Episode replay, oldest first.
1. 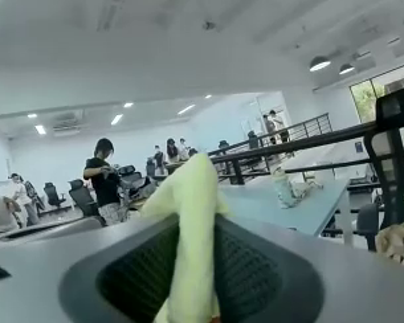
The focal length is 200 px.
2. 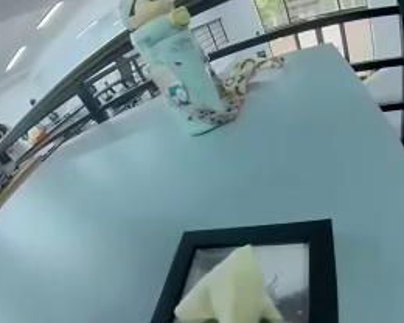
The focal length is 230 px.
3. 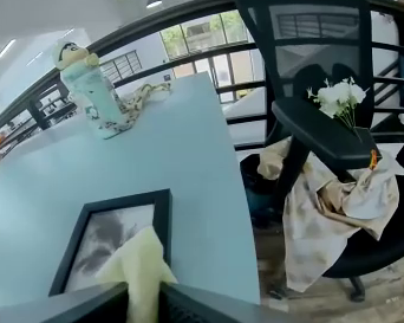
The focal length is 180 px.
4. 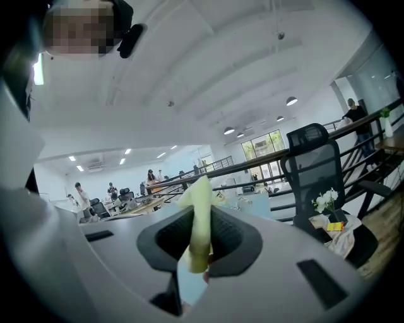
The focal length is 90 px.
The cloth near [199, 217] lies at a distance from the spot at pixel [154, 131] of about 3.35 m.
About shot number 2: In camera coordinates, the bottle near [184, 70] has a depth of 0.31 m.
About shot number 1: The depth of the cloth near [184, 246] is 0.10 m.
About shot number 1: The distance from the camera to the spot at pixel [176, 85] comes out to 3.35 m.
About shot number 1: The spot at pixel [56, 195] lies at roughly 5.23 m from the camera.
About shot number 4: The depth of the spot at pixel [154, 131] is 2.90 m.
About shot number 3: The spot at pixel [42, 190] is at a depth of 0.25 m.
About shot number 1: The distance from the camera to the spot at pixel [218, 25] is 3.68 m.
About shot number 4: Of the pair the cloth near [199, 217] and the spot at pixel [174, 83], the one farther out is the spot at pixel [174, 83].
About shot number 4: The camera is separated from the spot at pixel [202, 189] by 0.10 m.
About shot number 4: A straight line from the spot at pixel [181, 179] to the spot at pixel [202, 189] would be 1.47 m long.
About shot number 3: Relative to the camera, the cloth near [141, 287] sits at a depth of 0.08 m.
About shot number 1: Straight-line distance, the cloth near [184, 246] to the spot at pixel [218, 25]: 4.69 m.
